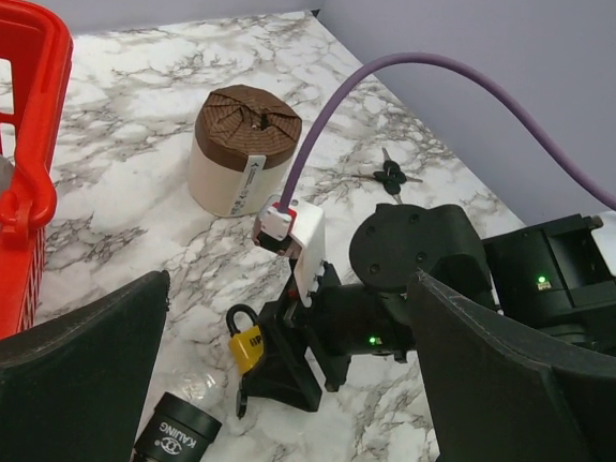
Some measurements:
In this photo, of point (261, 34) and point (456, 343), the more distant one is point (261, 34).
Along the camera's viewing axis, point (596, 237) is 25.9cm out.
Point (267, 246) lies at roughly 30.6cm from the camera.
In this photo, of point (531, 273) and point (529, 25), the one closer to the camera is point (531, 273).
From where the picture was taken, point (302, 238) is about 29.6cm away.
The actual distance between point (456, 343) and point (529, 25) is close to 71.4cm.
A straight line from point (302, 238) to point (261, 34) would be 59.0cm long.
